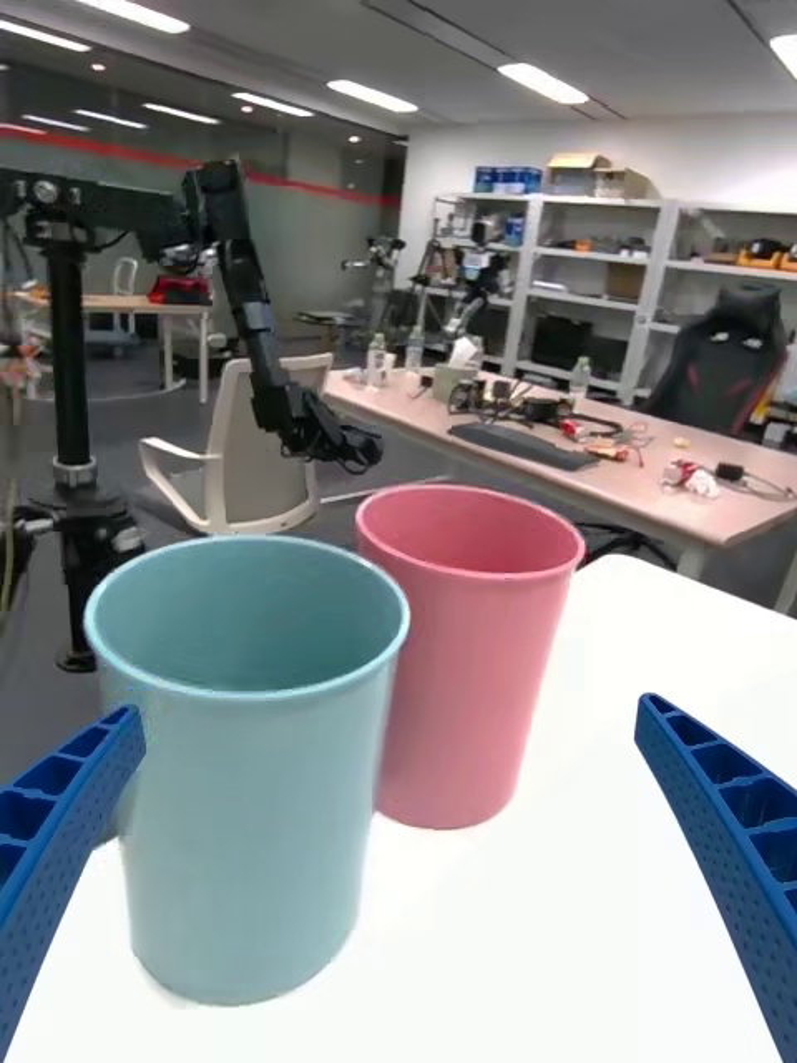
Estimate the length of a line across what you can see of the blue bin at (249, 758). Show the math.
True size ~ 26.8 cm
Edges: (234, 535), (300, 986)
Size in the image = sqrt((300 - 234)**2 + (986 - 535)**2) = 456 px
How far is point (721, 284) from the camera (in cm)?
631.1
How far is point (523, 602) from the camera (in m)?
0.414
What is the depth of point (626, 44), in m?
4.906
